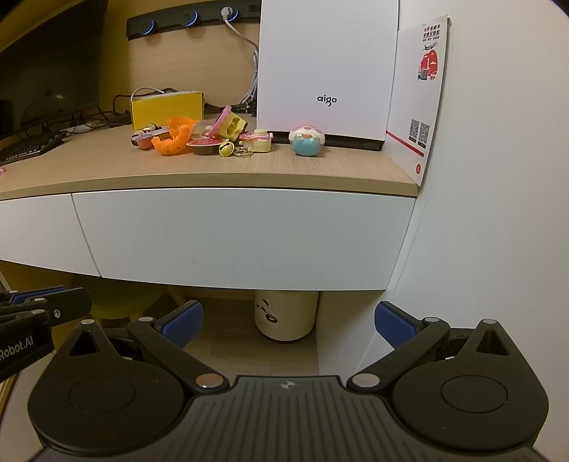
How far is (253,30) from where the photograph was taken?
0.598 meters

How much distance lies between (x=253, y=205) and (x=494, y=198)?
24.6cm

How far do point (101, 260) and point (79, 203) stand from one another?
9.9 centimetres

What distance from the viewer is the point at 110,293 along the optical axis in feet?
2.320

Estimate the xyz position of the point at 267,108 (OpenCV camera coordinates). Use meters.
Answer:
(-0.025, -0.195, 0.363)

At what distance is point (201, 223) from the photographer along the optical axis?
30.9 centimetres

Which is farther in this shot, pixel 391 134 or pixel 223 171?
pixel 391 134

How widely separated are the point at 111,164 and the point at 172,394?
0.390 meters

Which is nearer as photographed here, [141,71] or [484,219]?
[484,219]

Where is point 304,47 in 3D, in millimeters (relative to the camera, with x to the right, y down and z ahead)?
(30, -278, 311)

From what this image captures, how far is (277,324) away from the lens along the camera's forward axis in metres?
0.913

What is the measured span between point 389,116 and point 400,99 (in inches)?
1.84

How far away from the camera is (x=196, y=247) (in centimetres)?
32.8

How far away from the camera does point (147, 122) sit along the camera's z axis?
55.8 cm

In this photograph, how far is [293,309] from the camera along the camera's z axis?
2.917 feet

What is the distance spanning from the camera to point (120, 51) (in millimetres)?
591

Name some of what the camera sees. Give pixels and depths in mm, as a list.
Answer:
- tall white computer case [325, 70]: 332 mm
- orange plastic open shell [176, 136]: 354 mm
- little gold round bell [227, 149]: 323 mm
- white flat-fronted drawer [235, 234]: 318 mm
- yellow cardboard box [167, 108]: 558 mm

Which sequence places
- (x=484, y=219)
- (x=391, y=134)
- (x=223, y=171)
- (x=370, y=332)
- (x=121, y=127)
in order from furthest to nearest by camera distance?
(x=121, y=127)
(x=370, y=332)
(x=391, y=134)
(x=223, y=171)
(x=484, y=219)
